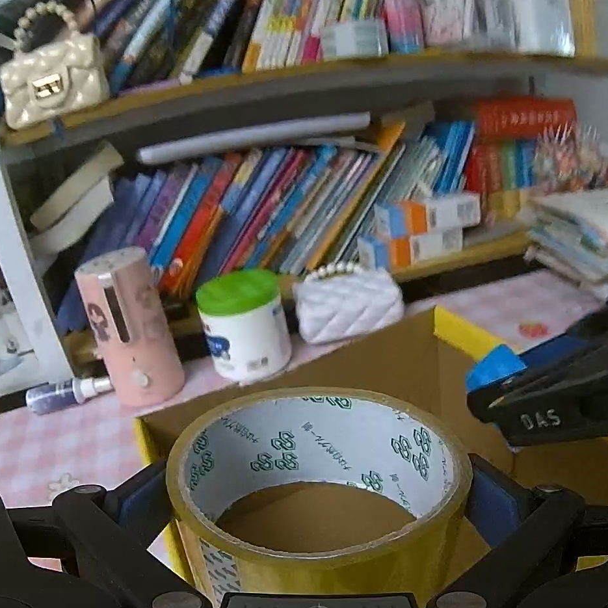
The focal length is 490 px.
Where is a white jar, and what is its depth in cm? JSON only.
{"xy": [241, 308], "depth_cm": 49.7}
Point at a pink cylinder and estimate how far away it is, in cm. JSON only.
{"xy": [118, 293], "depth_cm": 45.6}
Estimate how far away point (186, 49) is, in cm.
51.6
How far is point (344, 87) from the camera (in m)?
0.642
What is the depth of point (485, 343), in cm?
32.7
